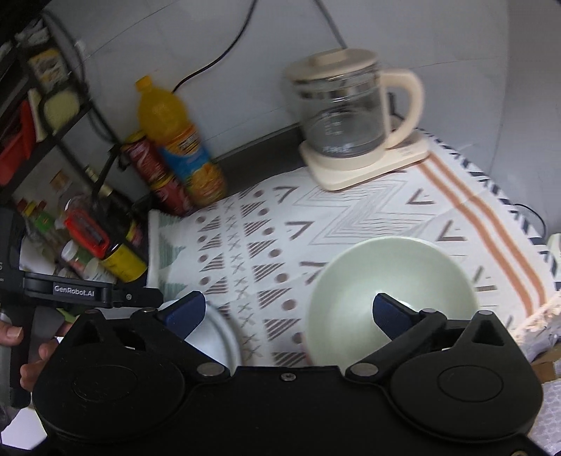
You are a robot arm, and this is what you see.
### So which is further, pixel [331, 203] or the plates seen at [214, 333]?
Probably pixel [331, 203].

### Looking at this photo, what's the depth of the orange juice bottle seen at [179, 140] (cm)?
The orange juice bottle seen at [179, 140] sits about 39.2 centimeters away.

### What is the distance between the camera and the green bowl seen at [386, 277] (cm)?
24.8 centimeters from the camera.

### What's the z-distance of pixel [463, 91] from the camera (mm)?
Pixel [463, 91] sits about 557 millimeters away.

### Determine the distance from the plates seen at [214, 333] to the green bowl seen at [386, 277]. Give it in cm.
Straight line: 20.3 centimeters.

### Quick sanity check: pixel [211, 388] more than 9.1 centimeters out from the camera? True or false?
false

